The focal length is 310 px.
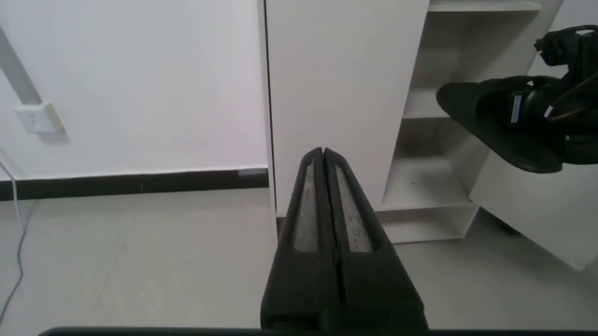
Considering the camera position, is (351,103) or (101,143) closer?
(351,103)

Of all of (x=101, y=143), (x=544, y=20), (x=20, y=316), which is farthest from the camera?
(x=101, y=143)

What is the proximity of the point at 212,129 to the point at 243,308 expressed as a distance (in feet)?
1.26

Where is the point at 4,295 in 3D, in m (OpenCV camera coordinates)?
(-0.559, 0.235, 0.572)

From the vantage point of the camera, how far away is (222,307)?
0.57 meters

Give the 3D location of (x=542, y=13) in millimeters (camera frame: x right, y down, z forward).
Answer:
(358, -232, 443)

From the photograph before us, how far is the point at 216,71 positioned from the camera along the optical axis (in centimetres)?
62.0

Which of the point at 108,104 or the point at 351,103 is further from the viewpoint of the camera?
the point at 108,104

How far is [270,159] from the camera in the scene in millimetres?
497

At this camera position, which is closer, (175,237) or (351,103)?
(351,103)

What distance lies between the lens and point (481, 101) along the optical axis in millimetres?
336

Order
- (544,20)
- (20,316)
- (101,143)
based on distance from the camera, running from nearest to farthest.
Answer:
(544,20) < (20,316) < (101,143)

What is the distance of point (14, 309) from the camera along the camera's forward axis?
0.55m

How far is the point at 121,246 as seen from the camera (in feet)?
2.15

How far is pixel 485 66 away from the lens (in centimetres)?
56.1

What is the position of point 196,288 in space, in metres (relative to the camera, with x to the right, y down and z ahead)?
(-0.199, 0.229, 0.592)

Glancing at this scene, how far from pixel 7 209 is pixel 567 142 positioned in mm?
1048

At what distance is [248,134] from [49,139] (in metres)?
0.43

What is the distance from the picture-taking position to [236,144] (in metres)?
0.72

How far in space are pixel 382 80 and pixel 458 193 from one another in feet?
1.11

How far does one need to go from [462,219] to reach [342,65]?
48.4 cm

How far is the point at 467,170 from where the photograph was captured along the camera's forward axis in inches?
24.65

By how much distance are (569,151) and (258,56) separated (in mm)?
513
